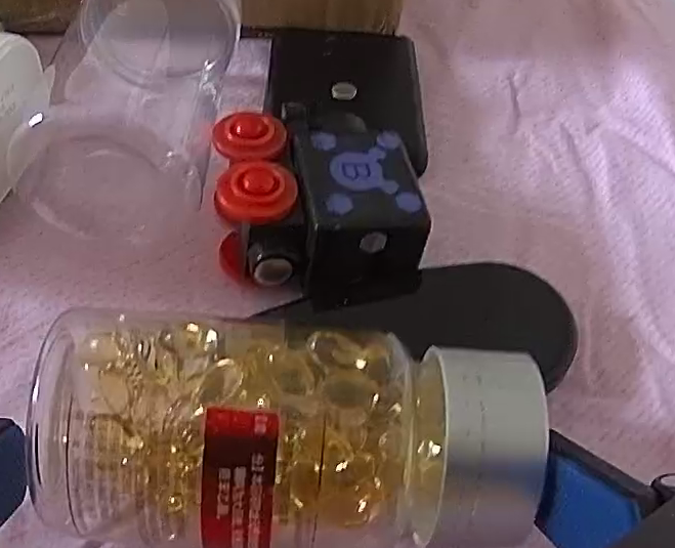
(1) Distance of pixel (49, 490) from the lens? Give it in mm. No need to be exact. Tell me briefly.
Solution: Measured from the camera, pixel (49, 490) is 114 millimeters away.
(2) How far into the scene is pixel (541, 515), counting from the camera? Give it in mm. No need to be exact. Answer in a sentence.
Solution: In this image, the depth of pixel (541, 515) is roughly 124 millimeters.
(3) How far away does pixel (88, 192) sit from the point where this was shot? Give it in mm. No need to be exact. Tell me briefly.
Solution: Looking through the camera, pixel (88, 192) is about 185 millimeters away.
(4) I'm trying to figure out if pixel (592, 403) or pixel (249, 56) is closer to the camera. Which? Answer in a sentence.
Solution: The nearer to the camera, of pixel (592, 403) and pixel (249, 56), is pixel (592, 403).
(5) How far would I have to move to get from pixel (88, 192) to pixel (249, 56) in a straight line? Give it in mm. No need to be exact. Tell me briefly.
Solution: The estimated distance from pixel (249, 56) to pixel (88, 192) is 104 millimeters.
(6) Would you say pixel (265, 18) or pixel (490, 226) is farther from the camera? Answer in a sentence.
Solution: Of pixel (265, 18) and pixel (490, 226), the more remote from the camera is pixel (265, 18).
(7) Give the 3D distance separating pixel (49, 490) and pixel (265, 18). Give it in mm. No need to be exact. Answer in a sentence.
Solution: In the real scene, pixel (49, 490) and pixel (265, 18) are separated by 196 millimeters, point to point.
